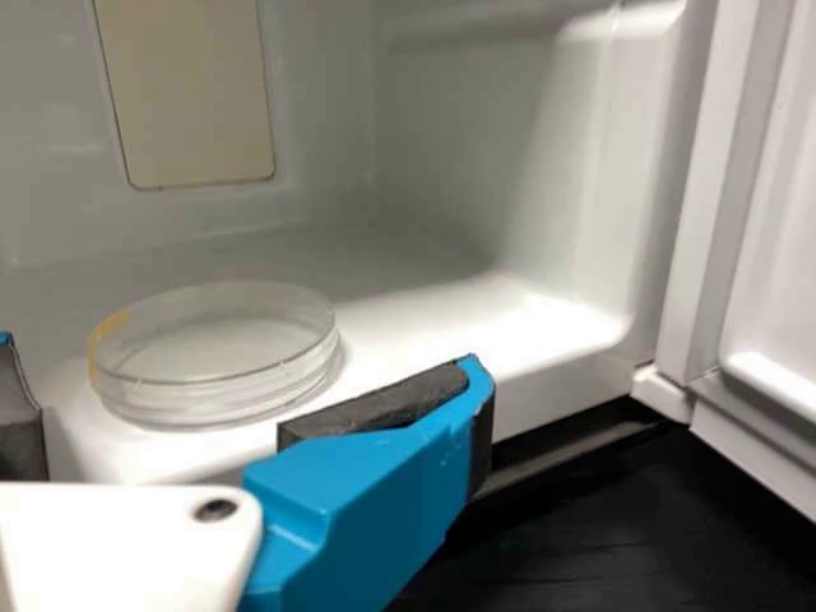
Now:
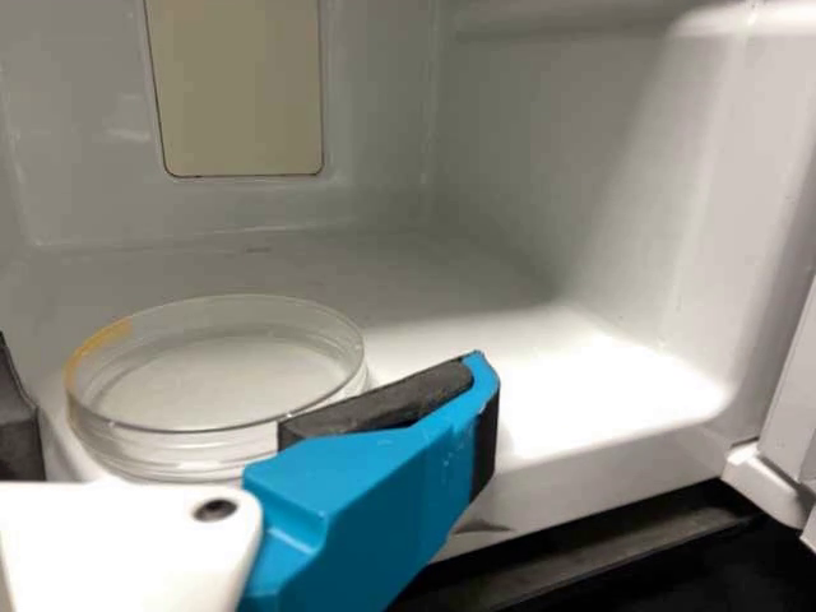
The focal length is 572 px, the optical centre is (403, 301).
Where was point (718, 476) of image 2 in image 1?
[627, 393]
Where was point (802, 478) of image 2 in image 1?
[686, 381]
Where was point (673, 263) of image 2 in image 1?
[578, 226]
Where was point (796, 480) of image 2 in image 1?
[682, 384]
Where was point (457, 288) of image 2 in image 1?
[407, 268]
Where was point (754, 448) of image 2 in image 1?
[652, 367]
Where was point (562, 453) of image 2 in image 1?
[501, 379]
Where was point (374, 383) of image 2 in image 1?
[344, 345]
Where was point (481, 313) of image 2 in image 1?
[429, 285]
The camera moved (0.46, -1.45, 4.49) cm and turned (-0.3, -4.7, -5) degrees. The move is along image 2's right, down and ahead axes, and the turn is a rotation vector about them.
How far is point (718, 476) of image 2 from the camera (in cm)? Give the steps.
In image 1: (627, 393)
Lens distortion: small
Without the rotation = (627, 393) rotated by (0.3, 4.7, 5) degrees = (674, 415)
Shift in y = 415 − 476 = -61 px
Pixels from centre = 415 − 301 = 114 px
Depth = (focal length × move down − pixels from centre × move ahead) ÷ shift = (572 × (-1.45) − 114 × 4.49) ÷ (-61) = (-829.4 − 511.86) ÷ (-61) = -1341.26 ÷ (-61) = 22.0 cm
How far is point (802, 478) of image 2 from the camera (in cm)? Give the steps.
In image 1: (686, 381)
Lens distortion: small
Without the rotation = (686, 381) rotated by (0.3, 4.7, 5) degrees = (738, 409)
Shift in y = 409 − 478 = -69 px
Pixels from centre = 409 − 301 = 108 px
Depth = (focal length × move down − pixels from centre × move ahead) ÷ shift = (572 × (-1.45) − 108 × 4.49) ÷ (-69) = (-829.4 − 484.92) ÷ (-69) = -1314.32 ÷ (-69) = 19.0 cm
